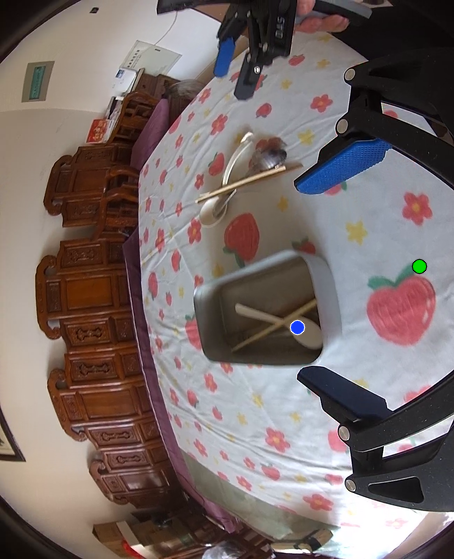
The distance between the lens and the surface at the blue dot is 0.251 meters.
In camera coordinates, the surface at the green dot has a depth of 0.156 meters.
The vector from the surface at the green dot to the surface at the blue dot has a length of 0.161 meters.
